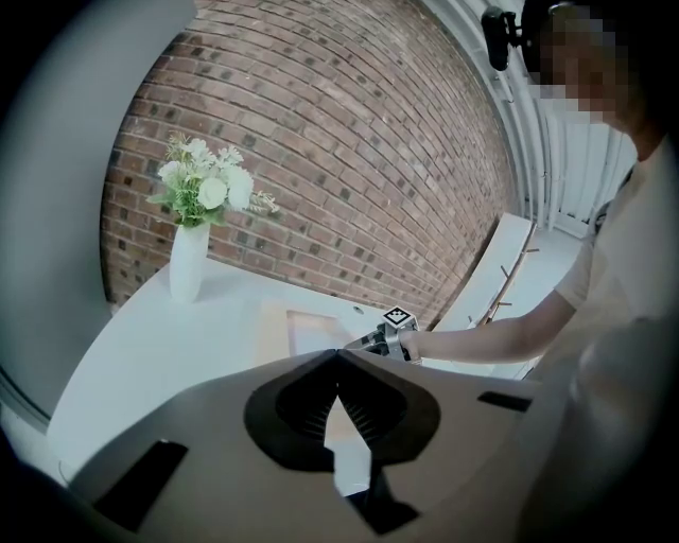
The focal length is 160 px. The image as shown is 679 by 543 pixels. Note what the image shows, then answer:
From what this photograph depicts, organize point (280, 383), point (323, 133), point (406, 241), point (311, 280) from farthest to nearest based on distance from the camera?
1. point (406, 241)
2. point (311, 280)
3. point (323, 133)
4. point (280, 383)

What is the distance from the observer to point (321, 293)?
0.724 metres

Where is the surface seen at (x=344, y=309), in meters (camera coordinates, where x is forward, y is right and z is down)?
(0.677, 0.033, 0.164)

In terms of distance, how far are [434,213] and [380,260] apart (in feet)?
1.348

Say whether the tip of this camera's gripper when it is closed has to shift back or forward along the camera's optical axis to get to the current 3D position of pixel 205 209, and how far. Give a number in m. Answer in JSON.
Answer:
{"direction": "forward", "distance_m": 0.093}

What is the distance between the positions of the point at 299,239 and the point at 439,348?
541mm

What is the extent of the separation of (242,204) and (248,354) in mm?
279

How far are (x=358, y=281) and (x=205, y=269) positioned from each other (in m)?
0.628

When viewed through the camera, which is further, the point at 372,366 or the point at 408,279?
the point at 408,279

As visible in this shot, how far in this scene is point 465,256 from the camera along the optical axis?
1.085 m

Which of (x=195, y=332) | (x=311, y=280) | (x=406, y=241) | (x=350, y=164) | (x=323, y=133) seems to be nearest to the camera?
(x=195, y=332)

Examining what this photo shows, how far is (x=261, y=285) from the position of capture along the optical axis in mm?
521

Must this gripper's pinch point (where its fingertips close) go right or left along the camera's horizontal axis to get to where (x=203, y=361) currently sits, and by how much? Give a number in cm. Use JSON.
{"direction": "left", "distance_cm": 24.1}

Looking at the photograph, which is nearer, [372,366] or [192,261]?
[372,366]

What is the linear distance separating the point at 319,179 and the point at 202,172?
1.358ft

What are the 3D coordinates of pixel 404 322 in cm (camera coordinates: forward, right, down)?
(34.7, 15.9, 12.1)

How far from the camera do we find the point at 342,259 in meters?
0.685

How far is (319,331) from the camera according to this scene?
0.456 meters

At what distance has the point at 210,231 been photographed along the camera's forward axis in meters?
0.446

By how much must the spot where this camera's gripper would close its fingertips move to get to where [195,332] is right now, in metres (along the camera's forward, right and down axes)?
(0.133, -0.285, 0.067)

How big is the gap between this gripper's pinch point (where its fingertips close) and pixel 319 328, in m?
0.384

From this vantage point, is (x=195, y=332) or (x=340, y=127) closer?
(x=195, y=332)

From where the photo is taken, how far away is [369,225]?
659 mm

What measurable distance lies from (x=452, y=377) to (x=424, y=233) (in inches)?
35.21

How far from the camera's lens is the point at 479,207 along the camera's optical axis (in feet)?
2.969

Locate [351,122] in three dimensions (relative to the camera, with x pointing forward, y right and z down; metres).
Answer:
(0.442, 0.053, -0.526)

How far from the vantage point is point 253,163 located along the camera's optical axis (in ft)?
1.342
